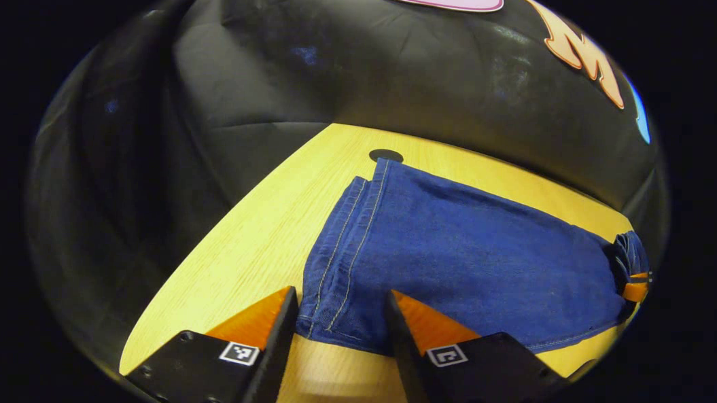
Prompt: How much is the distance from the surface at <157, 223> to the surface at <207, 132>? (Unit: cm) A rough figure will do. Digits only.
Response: 26

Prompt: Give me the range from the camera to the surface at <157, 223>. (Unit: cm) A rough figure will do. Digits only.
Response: 32

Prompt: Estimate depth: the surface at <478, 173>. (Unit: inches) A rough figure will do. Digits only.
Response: 13

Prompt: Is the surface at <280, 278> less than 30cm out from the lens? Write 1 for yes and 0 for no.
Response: 1

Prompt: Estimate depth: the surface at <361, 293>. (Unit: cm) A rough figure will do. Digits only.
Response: 13

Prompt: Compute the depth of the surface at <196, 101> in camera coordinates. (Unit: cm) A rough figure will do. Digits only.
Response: 32

